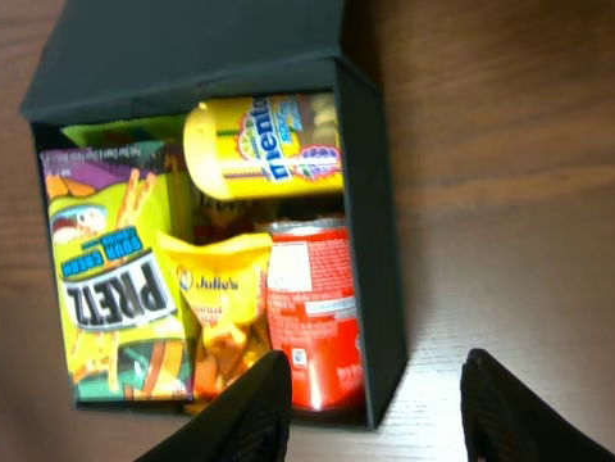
Of the gripper's right or left sides in the wrist camera view, which one has the yellow canister @ [263, 146]?
Left.

Reading the image from its top edge downward, does the small red cylindrical can @ [311, 289] come before the yellow canister @ [263, 146]?
No.

If this photo were flipped upside down, would the small red cylindrical can @ [311, 289] appear below the yellow canister @ [263, 146]?
No.

